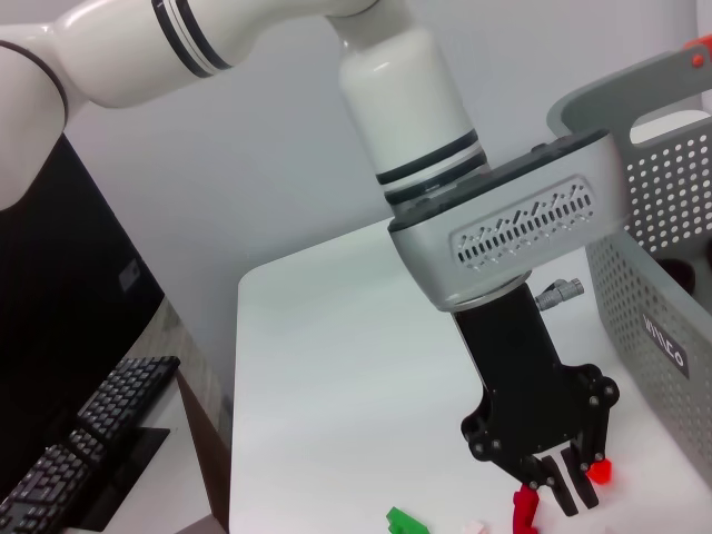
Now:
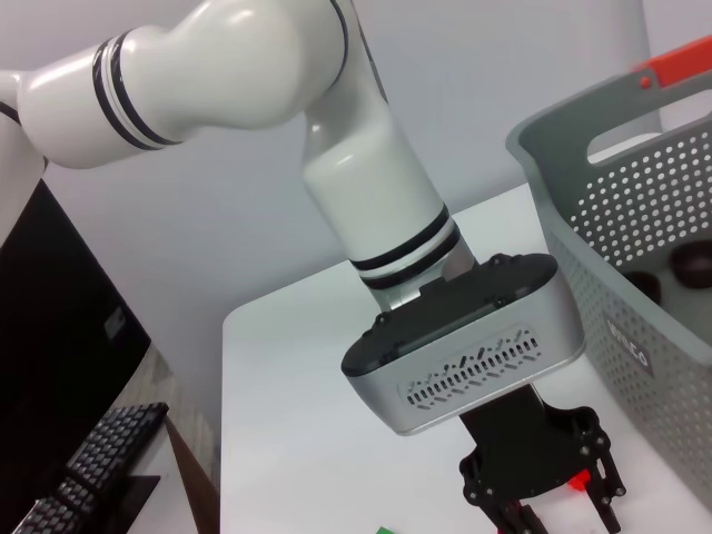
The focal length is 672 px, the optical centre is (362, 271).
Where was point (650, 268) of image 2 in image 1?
[684, 256]
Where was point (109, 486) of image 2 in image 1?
[119, 437]
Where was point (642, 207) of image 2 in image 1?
[682, 192]
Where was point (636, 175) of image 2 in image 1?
[679, 158]
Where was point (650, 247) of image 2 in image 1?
[686, 234]
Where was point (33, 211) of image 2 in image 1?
[55, 162]
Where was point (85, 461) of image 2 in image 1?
[95, 410]
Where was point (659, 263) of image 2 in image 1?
[694, 251]
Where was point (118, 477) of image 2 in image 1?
[128, 428]
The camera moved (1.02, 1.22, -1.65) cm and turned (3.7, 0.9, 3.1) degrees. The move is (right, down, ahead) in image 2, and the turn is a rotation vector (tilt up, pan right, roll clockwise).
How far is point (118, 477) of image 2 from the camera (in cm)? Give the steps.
Same point in image 1: (128, 428)
Lens distortion: small
Corrected for the turn = (128, 428) rotated by (-3.7, -0.9, -3.1) degrees = (122, 489)
Disparity in y = 489 - 477 = 12 px
Pixels from centre = 489 - 271 = 218 px
Depth = (focal length × move down - pixels from centre × move ahead) / disparity = (672 × 1.22 - 218 × (-1.65)) / 12 = (819.84 - (-359.7)) / 12 = 1179.54 / 12 = 98.3 cm
